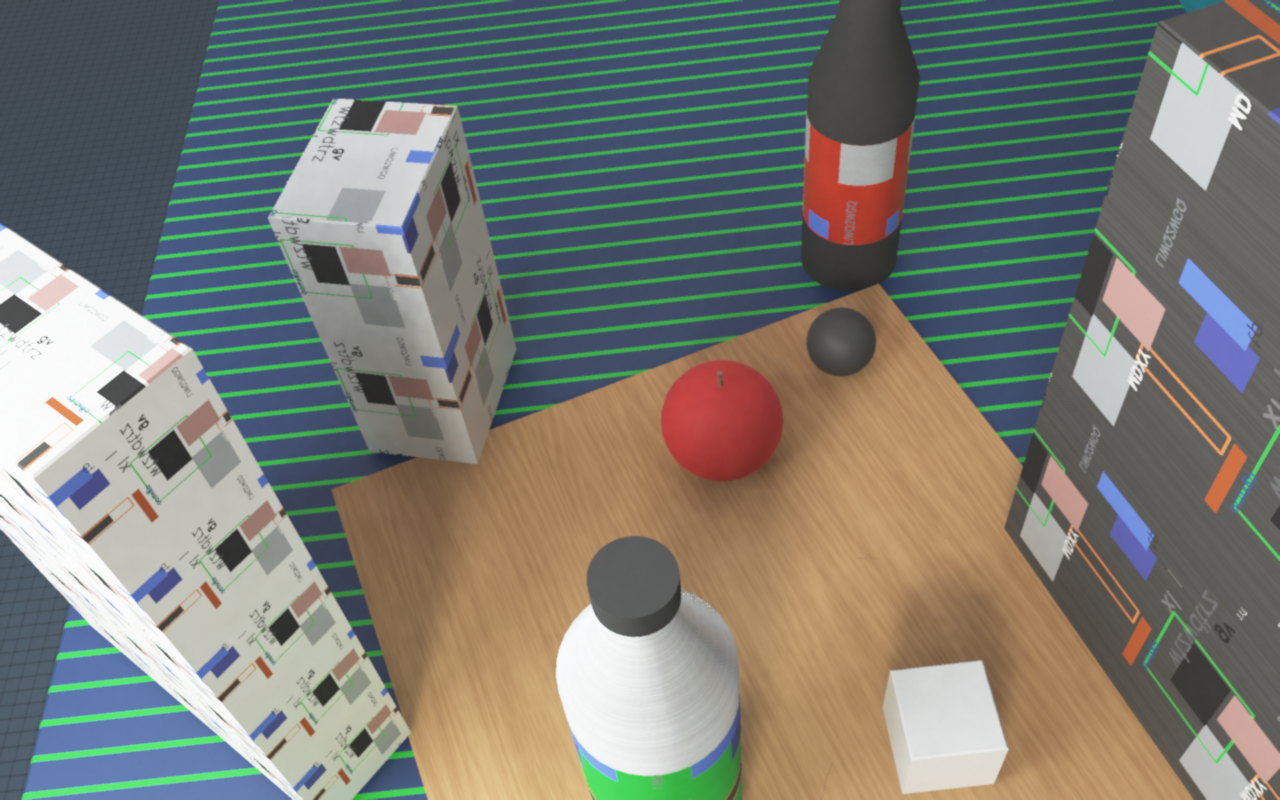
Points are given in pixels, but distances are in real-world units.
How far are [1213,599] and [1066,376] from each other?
4.24 inches

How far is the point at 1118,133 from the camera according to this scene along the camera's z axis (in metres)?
0.807

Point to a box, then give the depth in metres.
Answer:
[400, 275], 0.555 metres

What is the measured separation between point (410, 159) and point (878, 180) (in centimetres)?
26.6

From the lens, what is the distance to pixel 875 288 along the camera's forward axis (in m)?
0.733

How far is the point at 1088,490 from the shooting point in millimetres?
524

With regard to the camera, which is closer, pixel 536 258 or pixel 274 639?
pixel 274 639

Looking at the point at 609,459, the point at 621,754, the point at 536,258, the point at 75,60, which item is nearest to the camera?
the point at 621,754

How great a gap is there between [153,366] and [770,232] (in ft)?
1.617

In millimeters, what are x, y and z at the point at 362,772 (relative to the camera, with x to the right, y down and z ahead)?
(-129, 174, 554)

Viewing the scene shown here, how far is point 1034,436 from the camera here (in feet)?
1.819

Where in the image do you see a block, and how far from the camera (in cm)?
[943,727], 51.4 cm

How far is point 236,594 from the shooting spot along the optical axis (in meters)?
0.420

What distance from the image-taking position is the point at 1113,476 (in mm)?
500

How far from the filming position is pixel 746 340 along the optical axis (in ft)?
2.346

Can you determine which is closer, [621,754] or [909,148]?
[621,754]

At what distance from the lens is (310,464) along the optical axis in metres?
0.685

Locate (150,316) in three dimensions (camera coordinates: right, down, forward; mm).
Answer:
(-318, -54, 770)

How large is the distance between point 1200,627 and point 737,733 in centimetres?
19.2
